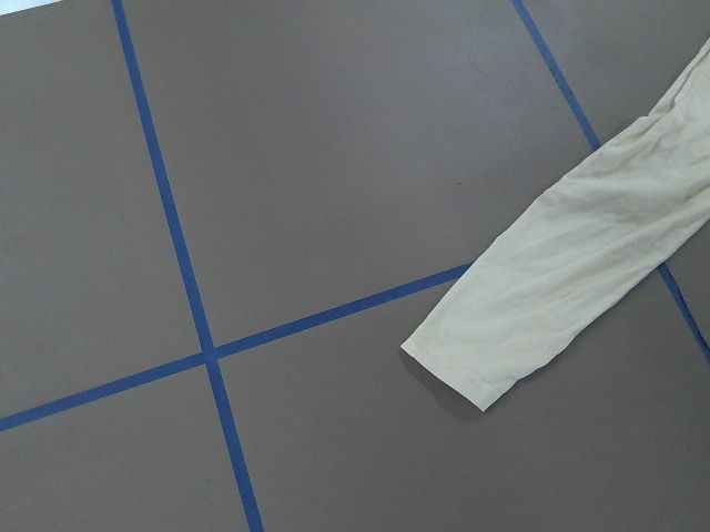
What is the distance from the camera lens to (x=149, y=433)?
407 mm

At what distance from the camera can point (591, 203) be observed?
47.4 centimetres

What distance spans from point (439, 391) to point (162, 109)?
0.367 meters

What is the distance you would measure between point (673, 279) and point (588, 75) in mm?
221

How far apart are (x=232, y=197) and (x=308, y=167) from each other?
0.248 ft

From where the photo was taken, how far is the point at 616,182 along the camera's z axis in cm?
48.2

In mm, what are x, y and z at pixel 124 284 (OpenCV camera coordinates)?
(-198, 13, 442)

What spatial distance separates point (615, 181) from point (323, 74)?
0.979 ft

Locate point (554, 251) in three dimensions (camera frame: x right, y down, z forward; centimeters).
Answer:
(17.8, -1.6, 46.2)

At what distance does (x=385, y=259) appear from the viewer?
1.501ft

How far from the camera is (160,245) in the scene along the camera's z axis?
45.3 centimetres

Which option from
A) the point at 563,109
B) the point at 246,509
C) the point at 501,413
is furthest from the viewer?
the point at 563,109

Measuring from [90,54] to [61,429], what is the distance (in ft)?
1.170

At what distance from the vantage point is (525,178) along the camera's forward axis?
48.6 cm

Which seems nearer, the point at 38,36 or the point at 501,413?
the point at 501,413

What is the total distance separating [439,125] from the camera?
1.641 ft

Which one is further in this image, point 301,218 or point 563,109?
point 563,109

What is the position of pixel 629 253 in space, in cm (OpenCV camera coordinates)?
(24.6, -1.4, 46.2)

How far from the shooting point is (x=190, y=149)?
19.02 inches

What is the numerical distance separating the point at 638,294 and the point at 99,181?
49.4 cm

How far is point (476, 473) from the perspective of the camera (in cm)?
40.7

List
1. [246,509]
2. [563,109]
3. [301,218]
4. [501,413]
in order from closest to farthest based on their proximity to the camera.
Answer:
[246,509]
[501,413]
[301,218]
[563,109]

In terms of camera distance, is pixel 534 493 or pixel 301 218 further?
pixel 301 218
